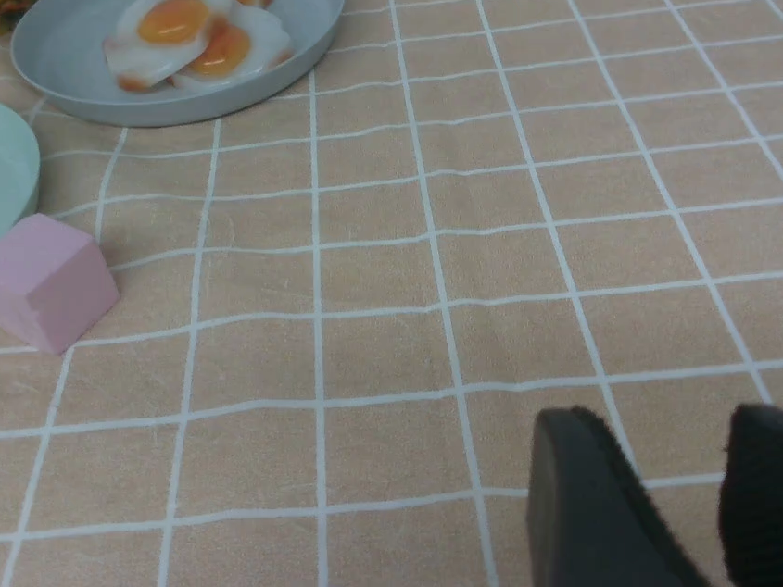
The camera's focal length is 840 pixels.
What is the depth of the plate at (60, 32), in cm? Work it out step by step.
Real size: about 18.2 cm
Opposite edges: (14, 63), (343, 3)
Apparent size = sqrt((343 - 14)^2 + (63 - 3)^2) = 334 px
Depth = focal length * real size / apparent size = 840 * 18.2 / 334 = 45.8 cm
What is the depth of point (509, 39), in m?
0.438
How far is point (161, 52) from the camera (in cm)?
44.2
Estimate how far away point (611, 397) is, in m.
0.273
